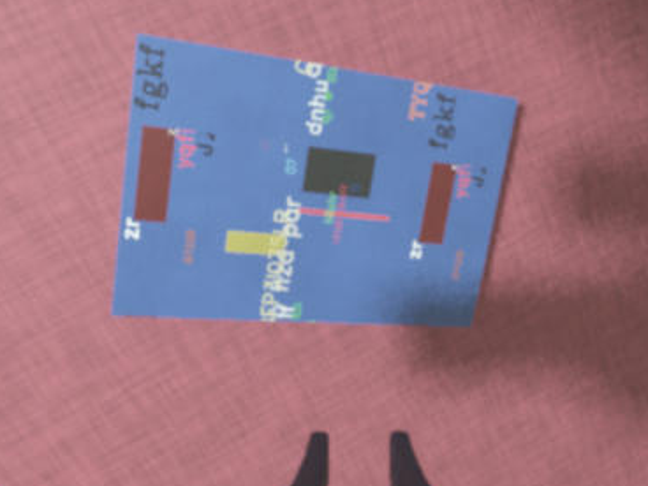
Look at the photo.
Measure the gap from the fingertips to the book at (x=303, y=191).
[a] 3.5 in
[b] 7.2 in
b

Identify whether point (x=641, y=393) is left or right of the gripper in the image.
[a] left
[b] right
b

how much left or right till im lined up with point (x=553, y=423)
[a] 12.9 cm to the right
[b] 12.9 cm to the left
a

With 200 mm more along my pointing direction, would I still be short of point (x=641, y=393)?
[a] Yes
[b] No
a

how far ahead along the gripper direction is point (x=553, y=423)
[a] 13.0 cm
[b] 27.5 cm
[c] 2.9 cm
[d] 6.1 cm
b

